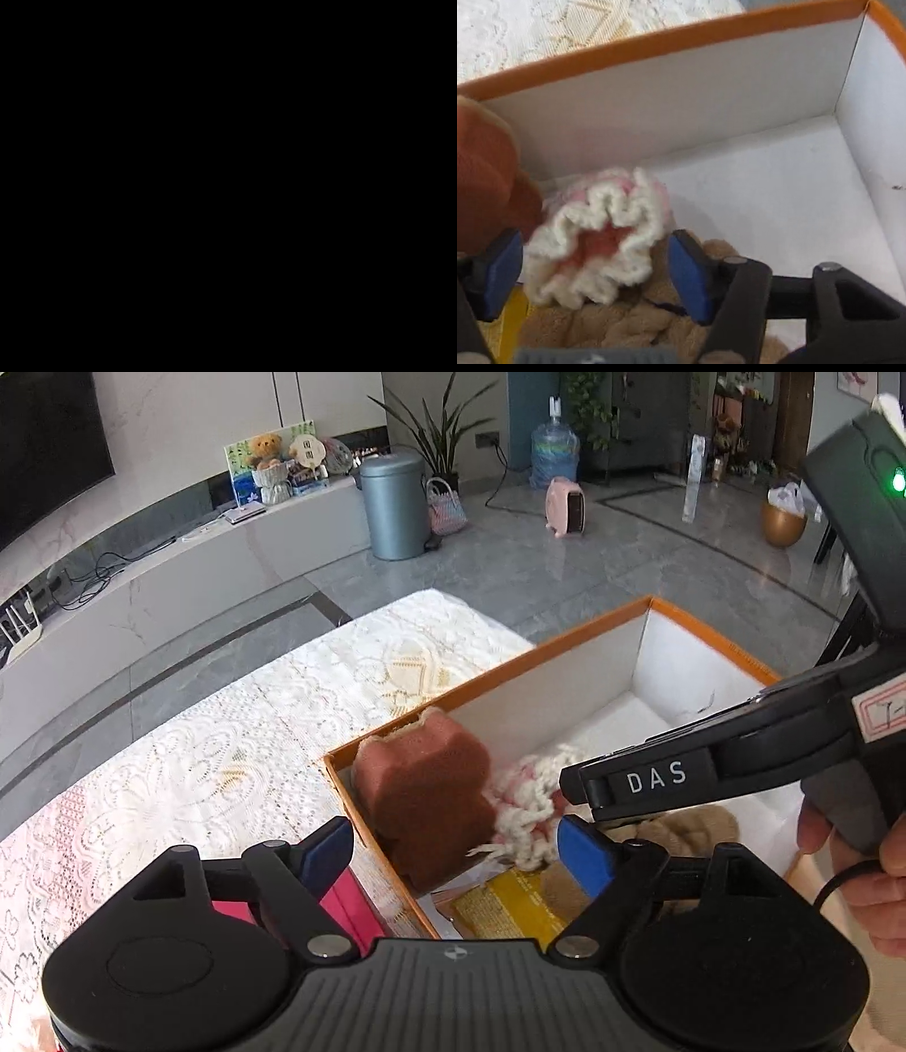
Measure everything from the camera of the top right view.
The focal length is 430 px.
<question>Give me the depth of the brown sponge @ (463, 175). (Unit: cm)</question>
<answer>Approx. 18.6cm.</answer>
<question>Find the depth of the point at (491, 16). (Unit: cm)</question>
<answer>Approx. 38.0cm.</answer>
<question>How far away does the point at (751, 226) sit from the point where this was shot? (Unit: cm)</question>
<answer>Approx. 27.7cm.</answer>
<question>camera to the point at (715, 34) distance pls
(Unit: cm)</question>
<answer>Approx. 20.8cm.</answer>
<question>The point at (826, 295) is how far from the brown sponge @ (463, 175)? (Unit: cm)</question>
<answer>Approx. 16.9cm.</answer>
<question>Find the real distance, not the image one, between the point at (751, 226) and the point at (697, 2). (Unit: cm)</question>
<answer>Approx. 21.4cm.</answer>
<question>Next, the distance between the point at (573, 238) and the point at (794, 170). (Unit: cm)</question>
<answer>Approx. 16.0cm.</answer>
